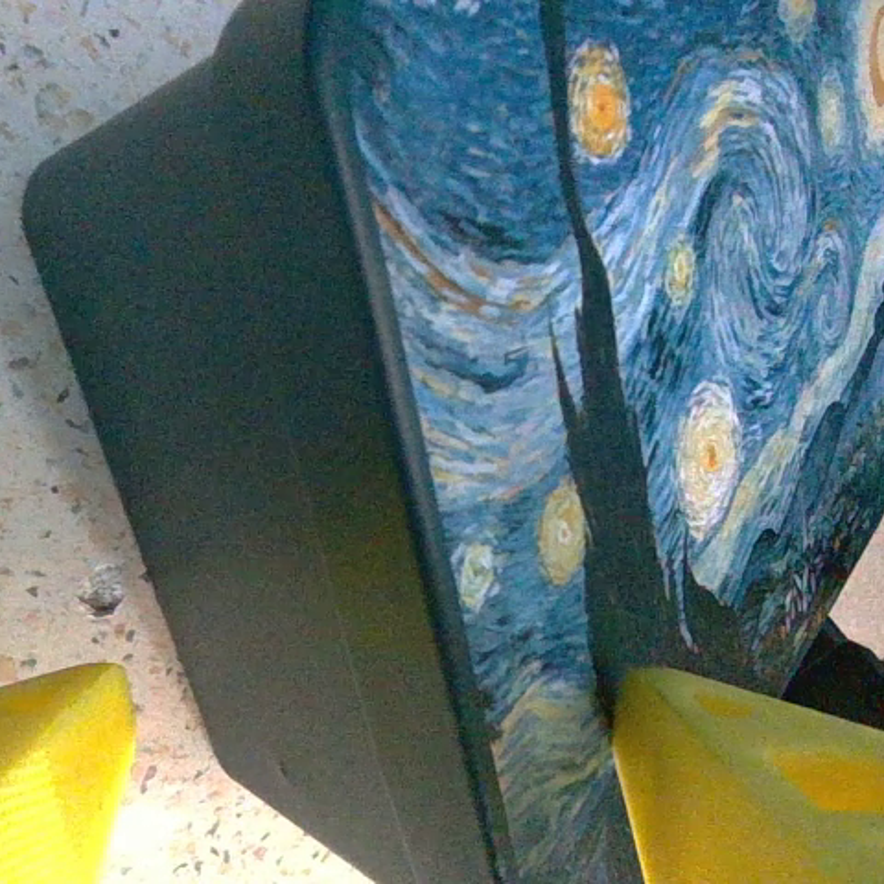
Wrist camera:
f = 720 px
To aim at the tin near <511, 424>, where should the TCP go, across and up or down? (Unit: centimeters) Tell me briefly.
I'd say 1.4 cm to the right and 4.2 cm up.

